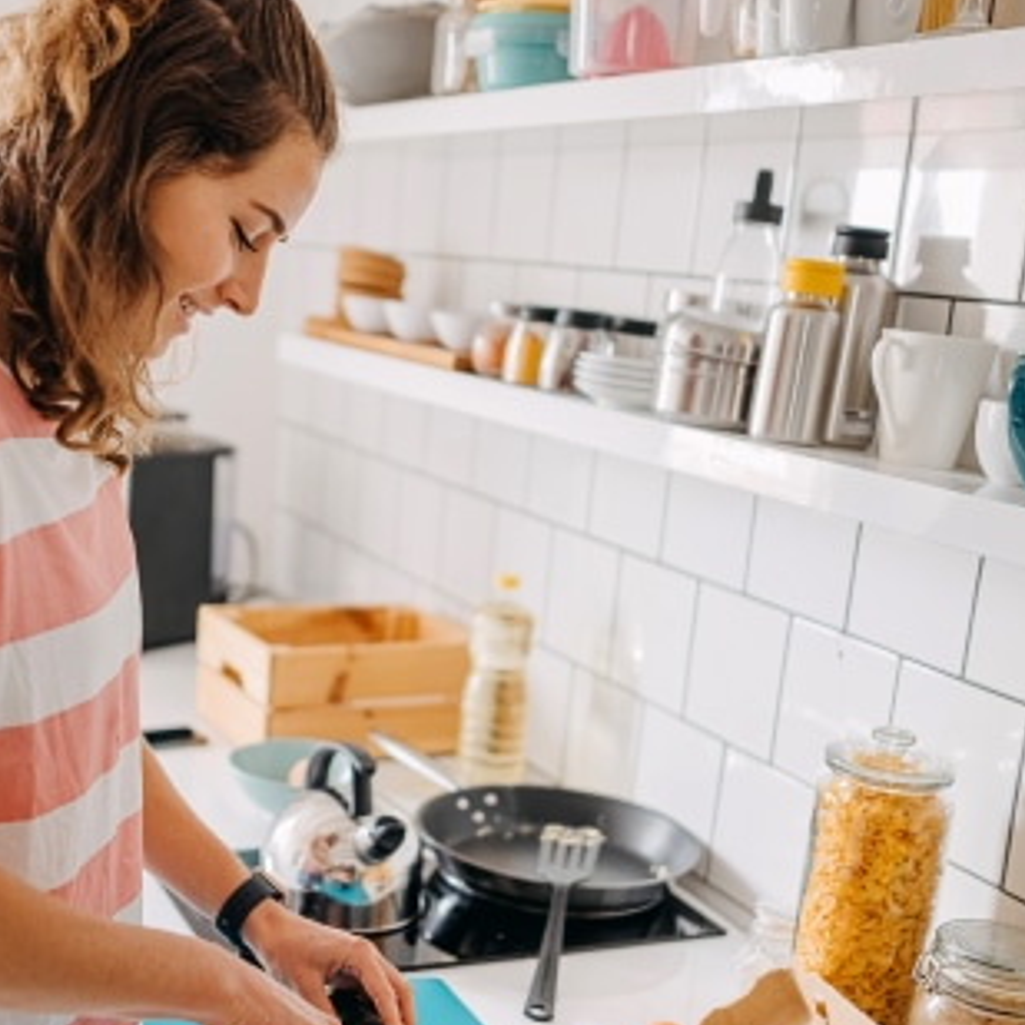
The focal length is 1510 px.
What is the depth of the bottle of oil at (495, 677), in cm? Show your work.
Endpoints: (503, 572), (489, 781)
Physical span ≈ 27.4 cm
Span in pixels = √((503 − 489)² + (781 − 572)²) = 209 px
Distance from the camera = focal length × physical span / span in pixels = 1510 × 27.4 / 209 = 198.0 cm
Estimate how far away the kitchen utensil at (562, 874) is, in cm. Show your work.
Endpoints: (568, 826), (550, 1021)
Physical span ≈ 20.2 cm
Span in pixels = √((568 − 550)² + (1021 − 826)²) = 196 px
Distance from the camera = focal length × physical span / span in pixels = 1510 × 20.2 / 196 = 155.6 cm
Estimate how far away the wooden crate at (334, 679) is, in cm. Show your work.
Endpoints: (197, 667), (467, 679)
Physical span ≈ 37.2 cm
Span in pixels = √((467 − 197)² + (679 − 667)²) = 270 px
Distance from the camera = focal length × physical span / span in pixels = 1510 × 37.2 / 270 = 208.0 cm
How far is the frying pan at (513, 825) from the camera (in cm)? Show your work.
Endpoints: (386, 756), (699, 840)
Physical span ≈ 37.1 cm
Span in pixels = √((699 − 386)² + (840 − 756)²) = 324 px
Distance from the camera = focal length × physical span / span in pixels = 1510 × 37.1 / 324 = 172.9 cm
